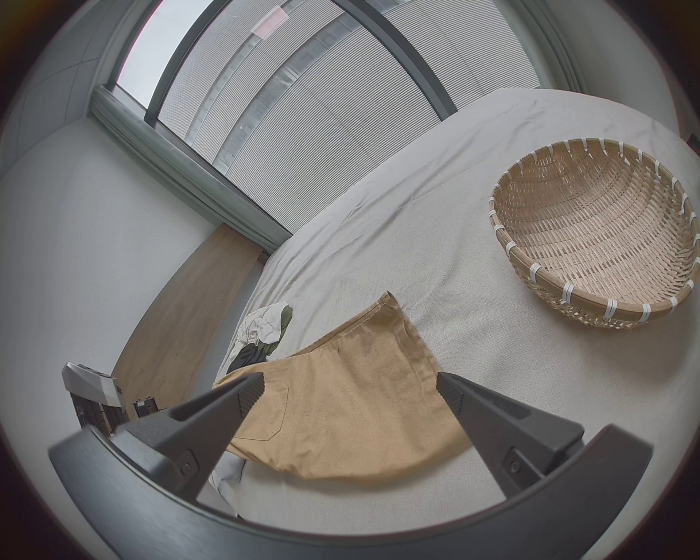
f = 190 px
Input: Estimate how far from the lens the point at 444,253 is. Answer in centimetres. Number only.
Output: 29.8
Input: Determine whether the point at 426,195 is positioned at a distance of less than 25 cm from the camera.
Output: Nope.
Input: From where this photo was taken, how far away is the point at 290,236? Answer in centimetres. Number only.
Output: 139.1
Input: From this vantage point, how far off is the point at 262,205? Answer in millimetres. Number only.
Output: 1303
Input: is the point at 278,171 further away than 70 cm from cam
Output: Yep.
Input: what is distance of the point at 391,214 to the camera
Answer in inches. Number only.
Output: 19.3
